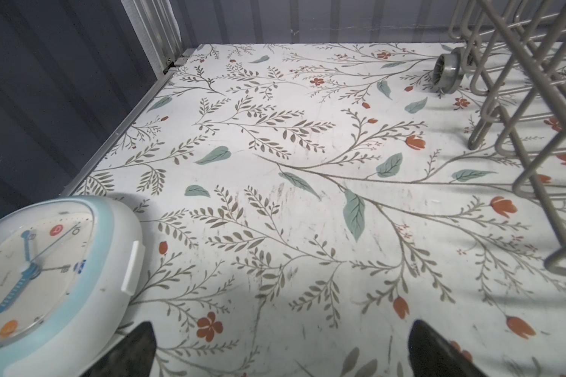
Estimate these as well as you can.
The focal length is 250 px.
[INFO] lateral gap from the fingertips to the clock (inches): 5.1 left
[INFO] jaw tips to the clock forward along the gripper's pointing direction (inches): 1.3
